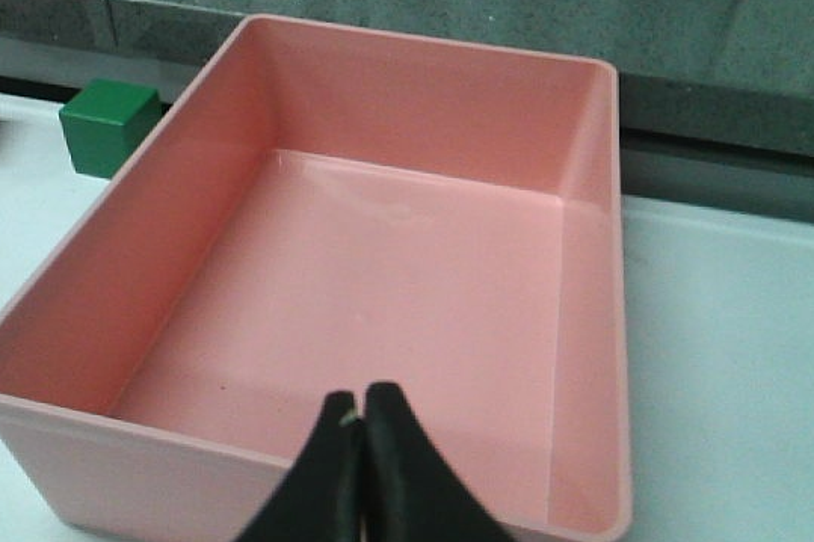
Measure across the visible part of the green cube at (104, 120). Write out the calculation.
Real span ≈ 6.9 cm
Edges: (71, 160), (136, 84)
Span in pixels = sqrt((136 - 71)^2 + (160 - 84)^2) = 100 px
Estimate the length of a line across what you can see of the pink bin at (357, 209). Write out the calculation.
Real span ≈ 24.2 cm
Edges: (37, 272), (622, 311)
Span in pixels = sqrt((622 - 37)^2 + (311 - 272)^2) = 586 px
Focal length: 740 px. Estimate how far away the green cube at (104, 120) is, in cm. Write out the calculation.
Distance from the camera = focal length * real span / span in pixels = 740 * 6.9 / 100 = 51.1 cm
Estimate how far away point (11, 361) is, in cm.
29.6
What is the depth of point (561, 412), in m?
0.367
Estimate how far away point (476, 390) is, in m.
0.393
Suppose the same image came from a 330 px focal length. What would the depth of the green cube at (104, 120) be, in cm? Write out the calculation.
Distance from the camera = focal length * real span / span in pixels = 330 * 6.9 / 100 = 22.8 cm
